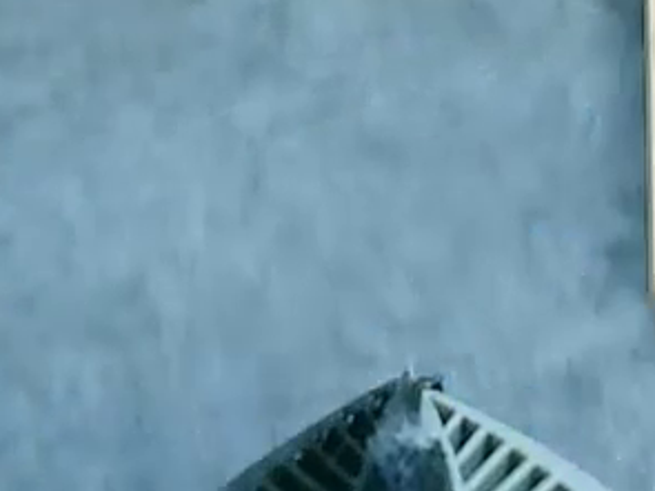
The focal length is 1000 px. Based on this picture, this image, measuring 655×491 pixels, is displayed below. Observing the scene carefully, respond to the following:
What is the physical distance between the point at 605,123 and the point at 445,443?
87 mm

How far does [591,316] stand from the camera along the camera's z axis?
16.3 centimetres

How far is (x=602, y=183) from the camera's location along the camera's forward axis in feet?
0.57

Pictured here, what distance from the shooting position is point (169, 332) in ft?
0.58

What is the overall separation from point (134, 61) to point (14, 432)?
74 millimetres

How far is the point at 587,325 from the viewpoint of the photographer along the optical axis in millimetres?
163

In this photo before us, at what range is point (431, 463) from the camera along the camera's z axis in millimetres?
115

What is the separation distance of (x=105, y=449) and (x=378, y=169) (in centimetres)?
6.6

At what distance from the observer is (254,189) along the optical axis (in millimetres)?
187

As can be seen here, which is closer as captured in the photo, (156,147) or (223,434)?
(223,434)

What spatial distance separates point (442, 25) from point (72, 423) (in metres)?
0.10

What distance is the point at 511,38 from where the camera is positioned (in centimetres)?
18.9

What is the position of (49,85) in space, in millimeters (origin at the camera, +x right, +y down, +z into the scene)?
(-53, -31, 205)

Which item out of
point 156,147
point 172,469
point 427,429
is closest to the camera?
point 427,429

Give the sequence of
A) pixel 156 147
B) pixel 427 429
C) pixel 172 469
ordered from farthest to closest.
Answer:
pixel 156 147 → pixel 172 469 → pixel 427 429

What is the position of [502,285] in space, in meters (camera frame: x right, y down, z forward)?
(0.030, 0.007, 0.169)

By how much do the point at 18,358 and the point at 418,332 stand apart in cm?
6.9

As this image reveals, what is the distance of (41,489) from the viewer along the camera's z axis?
172 millimetres

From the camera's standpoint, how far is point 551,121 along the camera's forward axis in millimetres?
180

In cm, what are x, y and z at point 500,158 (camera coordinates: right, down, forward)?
(3.1, -1.6, 17.9)

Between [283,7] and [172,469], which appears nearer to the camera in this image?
[172,469]
